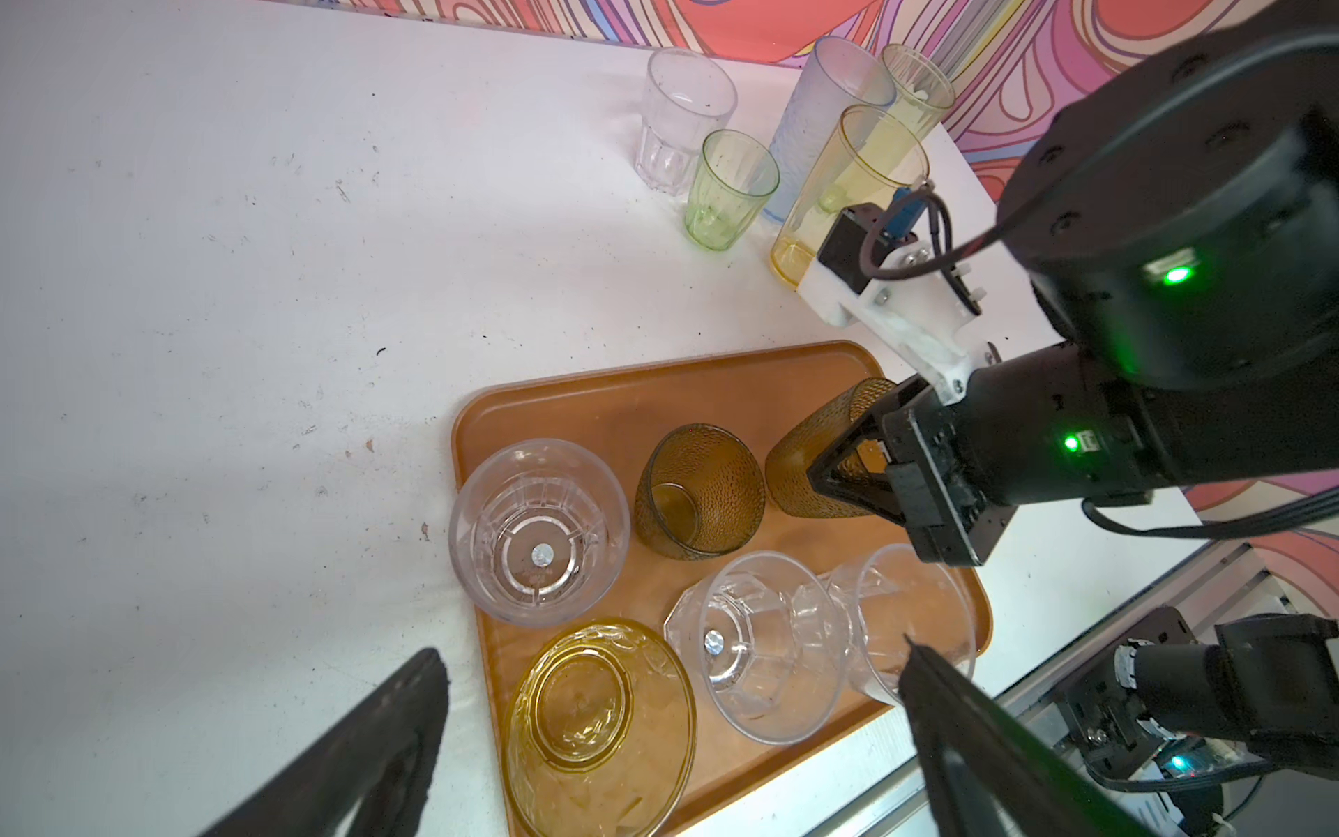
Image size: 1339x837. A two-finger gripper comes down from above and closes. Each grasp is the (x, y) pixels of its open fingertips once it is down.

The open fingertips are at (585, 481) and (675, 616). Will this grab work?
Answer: No

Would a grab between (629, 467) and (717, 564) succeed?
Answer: Yes

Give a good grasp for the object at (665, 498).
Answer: [[635, 458], [713, 573]]

